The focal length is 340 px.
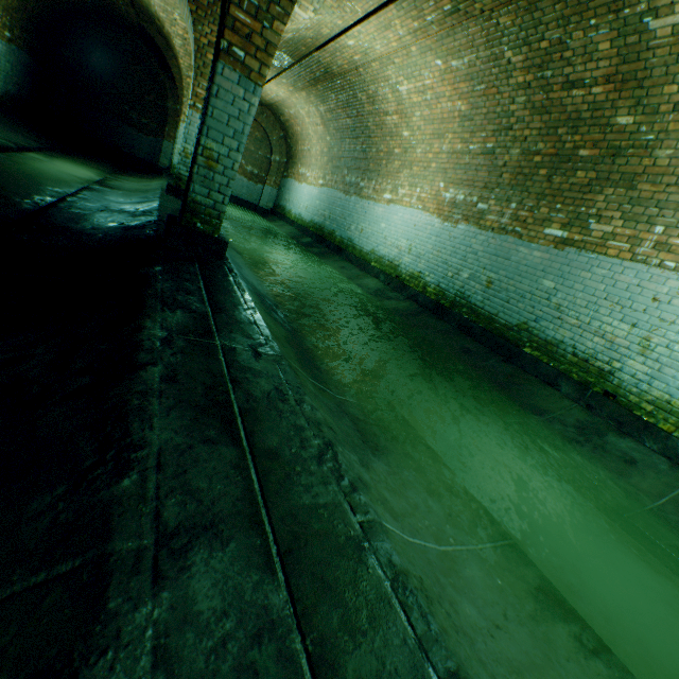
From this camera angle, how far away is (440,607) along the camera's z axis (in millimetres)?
1125

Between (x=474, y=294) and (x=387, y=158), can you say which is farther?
(x=387, y=158)

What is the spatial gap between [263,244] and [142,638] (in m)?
9.97

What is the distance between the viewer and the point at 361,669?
0.80m

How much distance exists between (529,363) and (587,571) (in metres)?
3.39

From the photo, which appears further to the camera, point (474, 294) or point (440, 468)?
point (474, 294)

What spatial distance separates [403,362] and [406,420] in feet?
6.47

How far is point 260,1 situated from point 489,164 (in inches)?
190

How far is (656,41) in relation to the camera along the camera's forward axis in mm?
3758

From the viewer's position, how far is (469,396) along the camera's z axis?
14.3ft

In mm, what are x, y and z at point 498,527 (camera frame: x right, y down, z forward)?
(961, 1141, 2057)

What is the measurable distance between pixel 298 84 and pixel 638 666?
13.6m

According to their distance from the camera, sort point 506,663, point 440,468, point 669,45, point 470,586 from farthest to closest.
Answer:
1. point 669,45
2. point 440,468
3. point 470,586
4. point 506,663

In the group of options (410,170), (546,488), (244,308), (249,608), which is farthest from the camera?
(410,170)

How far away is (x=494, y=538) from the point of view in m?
1.95

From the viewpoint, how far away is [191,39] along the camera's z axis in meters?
6.97

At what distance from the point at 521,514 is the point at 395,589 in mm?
1986

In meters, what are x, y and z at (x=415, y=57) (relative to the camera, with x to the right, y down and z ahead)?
(1.48, -5.50, 6.62)

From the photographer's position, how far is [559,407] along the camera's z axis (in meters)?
4.41

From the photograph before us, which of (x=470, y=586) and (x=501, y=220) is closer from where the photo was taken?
(x=470, y=586)

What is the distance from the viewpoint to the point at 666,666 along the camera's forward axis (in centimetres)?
177

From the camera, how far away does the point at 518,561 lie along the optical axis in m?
1.85

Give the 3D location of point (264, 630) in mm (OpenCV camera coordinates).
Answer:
(-175, 682, 795)
